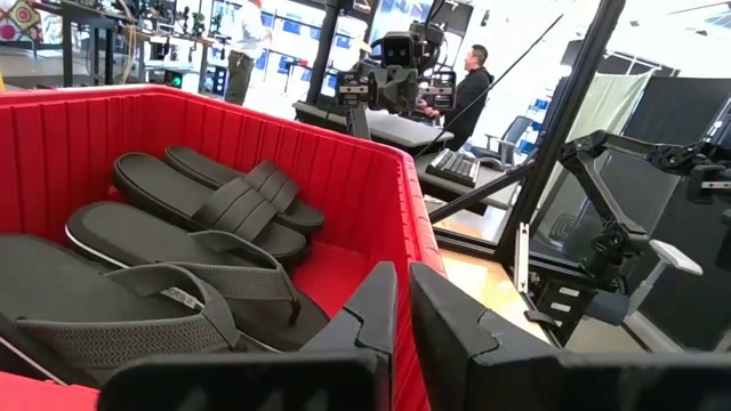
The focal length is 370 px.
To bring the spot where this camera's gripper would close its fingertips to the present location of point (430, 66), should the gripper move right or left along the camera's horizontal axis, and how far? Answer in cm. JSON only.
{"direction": "right", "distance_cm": 9.3}

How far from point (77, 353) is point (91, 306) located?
0.180 feet

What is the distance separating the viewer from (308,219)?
0.56 metres

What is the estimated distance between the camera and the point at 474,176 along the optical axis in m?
1.21

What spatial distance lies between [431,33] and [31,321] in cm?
61.3

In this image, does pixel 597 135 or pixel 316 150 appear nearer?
pixel 316 150

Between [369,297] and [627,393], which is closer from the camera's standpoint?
[627,393]

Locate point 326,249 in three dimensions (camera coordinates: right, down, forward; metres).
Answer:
(-0.073, 0.068, 0.633)

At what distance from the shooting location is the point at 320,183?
616 millimetres

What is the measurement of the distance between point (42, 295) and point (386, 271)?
1.079 ft

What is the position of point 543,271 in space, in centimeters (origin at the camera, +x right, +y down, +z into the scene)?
(39.6, 14.0, 83.6)

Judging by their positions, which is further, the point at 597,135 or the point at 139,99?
the point at 597,135

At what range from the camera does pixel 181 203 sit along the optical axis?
45.5cm

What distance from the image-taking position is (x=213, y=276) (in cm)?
36.2

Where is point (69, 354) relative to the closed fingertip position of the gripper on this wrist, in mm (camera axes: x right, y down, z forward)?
(-224, 84, 151)

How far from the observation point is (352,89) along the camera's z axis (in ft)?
1.89

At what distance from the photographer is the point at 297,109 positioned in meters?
1.26

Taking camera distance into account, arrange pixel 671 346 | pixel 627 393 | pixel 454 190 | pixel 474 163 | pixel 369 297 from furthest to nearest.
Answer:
pixel 671 346 → pixel 474 163 → pixel 454 190 → pixel 369 297 → pixel 627 393

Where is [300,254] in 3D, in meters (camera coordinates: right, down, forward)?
(-0.093, 0.061, 0.511)

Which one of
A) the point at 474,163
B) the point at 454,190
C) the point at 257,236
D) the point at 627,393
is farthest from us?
the point at 474,163

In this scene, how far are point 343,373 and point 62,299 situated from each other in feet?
1.19

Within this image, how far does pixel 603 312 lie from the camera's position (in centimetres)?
161.6

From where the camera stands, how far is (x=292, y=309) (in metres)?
0.41

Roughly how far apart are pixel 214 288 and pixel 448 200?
34.05 inches

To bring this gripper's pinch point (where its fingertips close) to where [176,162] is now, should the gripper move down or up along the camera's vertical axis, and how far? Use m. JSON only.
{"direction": "up", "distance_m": 0.086}

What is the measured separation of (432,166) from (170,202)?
855 millimetres

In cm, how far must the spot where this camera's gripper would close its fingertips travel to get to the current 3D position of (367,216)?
51.0
